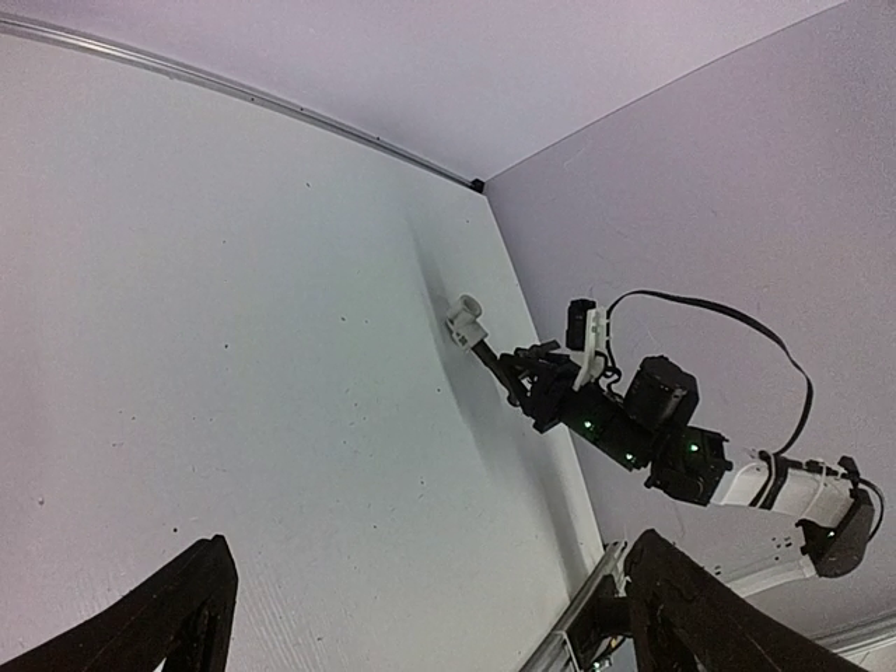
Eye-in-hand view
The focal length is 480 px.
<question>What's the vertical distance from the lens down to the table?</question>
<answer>0.316 metres</answer>
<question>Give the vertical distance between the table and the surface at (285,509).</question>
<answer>0.000 metres</answer>
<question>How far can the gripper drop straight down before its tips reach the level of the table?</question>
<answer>0.248 metres</answer>
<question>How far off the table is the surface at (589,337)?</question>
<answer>0.176 metres</answer>
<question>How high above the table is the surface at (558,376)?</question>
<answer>0.130 metres</answer>
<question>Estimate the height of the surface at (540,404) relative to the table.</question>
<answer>0.098 metres</answer>
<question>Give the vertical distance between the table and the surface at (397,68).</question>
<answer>0.101 metres</answer>
